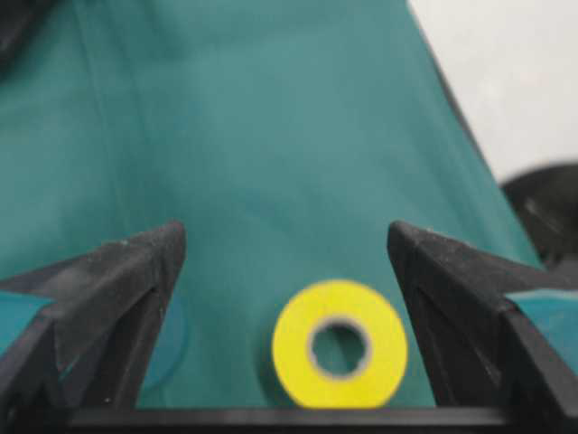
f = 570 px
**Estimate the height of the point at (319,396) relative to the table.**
Measured up from the table, the point at (319,396) is at 1.8 centimeters.

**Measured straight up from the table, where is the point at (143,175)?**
Relative to the table, the height of the point at (143,175) is 0.0 centimeters.

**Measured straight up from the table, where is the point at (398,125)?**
Relative to the table, the height of the point at (398,125) is 0.0 centimeters.

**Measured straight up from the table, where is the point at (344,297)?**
The point at (344,297) is 1.9 centimeters above the table.

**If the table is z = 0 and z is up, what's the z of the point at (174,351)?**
Measured up from the table, the point at (174,351) is at 1.8 centimeters.

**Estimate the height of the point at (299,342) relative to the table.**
Relative to the table, the height of the point at (299,342) is 1.8 centimeters.

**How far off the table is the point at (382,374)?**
Measured up from the table, the point at (382,374) is at 1.9 centimeters.

